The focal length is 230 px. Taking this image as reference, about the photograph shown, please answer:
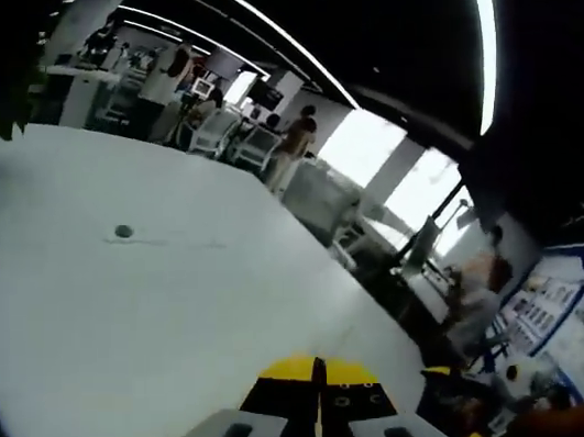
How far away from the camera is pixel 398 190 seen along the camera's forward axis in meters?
4.317

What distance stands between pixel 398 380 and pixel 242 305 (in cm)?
39.7

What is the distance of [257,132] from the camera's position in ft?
9.302

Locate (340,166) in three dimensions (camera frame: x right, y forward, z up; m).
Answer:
(1.063, 5.093, 1.191)

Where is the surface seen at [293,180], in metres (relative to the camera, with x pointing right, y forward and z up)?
(0.004, 1.409, 0.230)

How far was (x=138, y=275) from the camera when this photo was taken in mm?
310

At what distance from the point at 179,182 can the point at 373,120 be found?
16.959 ft

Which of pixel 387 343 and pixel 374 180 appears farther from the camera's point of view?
pixel 374 180

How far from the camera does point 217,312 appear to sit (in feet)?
1.142

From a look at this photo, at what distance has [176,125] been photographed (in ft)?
8.189

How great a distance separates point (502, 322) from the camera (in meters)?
1.980

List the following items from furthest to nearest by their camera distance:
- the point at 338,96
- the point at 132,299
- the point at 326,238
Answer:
the point at 338,96, the point at 326,238, the point at 132,299

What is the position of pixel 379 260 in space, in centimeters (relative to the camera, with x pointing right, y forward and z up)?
(84.5, 210.6, -40.1)

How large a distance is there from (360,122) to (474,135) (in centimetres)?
274.3

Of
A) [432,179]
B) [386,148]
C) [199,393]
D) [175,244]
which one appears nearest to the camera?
[199,393]

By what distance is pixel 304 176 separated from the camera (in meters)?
1.436

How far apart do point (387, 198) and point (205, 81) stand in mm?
3876

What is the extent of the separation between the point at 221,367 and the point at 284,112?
6762 mm

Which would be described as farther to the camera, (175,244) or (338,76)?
(338,76)

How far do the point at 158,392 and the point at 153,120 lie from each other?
254.9 cm

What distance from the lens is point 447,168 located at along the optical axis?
378.6 centimetres

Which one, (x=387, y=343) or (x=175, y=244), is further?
(x=387, y=343)

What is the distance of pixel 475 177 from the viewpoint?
0.609 metres
